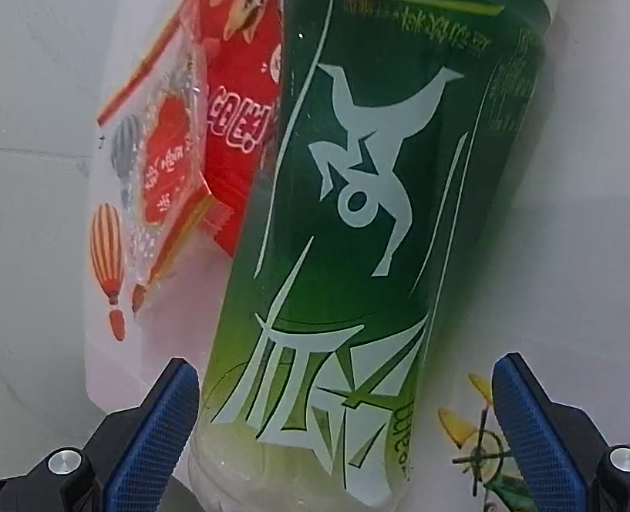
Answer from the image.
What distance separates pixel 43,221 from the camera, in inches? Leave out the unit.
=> 13.7
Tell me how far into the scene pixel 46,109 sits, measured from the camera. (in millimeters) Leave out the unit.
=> 324
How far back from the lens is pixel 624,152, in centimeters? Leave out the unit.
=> 12.5
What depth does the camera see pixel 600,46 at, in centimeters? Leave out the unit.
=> 12.8
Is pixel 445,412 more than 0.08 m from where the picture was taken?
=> yes
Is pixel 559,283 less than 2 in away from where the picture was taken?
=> no
